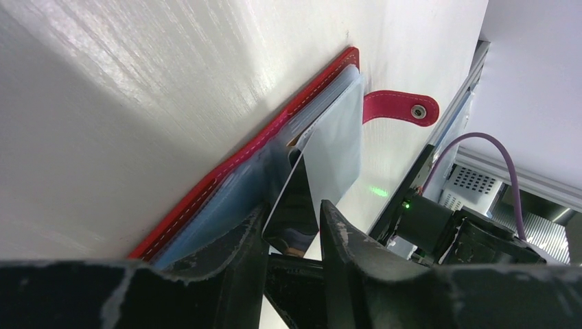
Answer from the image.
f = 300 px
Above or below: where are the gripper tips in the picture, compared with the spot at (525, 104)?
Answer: below
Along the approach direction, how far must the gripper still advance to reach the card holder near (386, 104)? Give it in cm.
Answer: 7.1
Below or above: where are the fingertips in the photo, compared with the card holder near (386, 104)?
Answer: below
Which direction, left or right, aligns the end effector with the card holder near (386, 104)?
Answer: right
